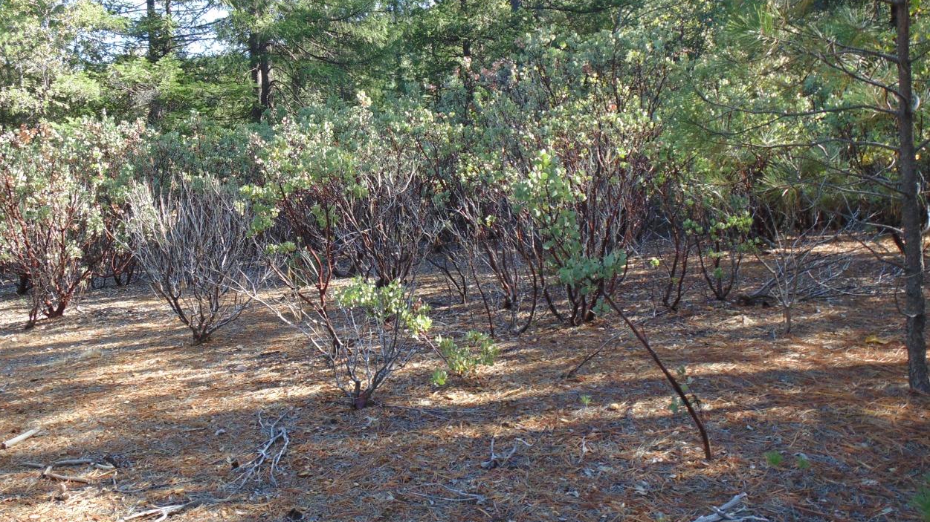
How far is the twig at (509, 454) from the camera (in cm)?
469.0
